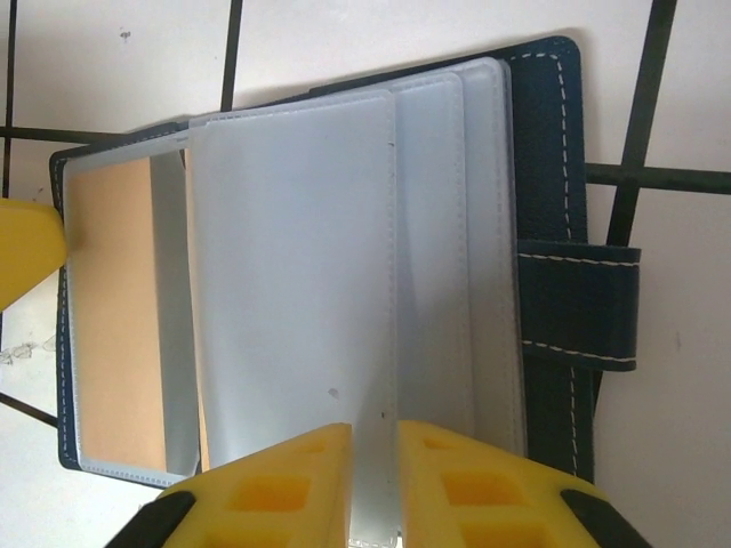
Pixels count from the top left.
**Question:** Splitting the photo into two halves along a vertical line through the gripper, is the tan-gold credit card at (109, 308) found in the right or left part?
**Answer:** Left.

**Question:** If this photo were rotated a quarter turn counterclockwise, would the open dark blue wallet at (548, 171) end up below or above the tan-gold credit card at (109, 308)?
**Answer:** Above.

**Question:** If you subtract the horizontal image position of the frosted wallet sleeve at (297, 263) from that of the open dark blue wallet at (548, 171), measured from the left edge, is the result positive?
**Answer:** Yes.

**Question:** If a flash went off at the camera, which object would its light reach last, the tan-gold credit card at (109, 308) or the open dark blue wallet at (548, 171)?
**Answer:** The tan-gold credit card.

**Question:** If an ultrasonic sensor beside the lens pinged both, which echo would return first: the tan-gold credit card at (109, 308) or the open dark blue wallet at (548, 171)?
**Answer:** The open dark blue wallet.

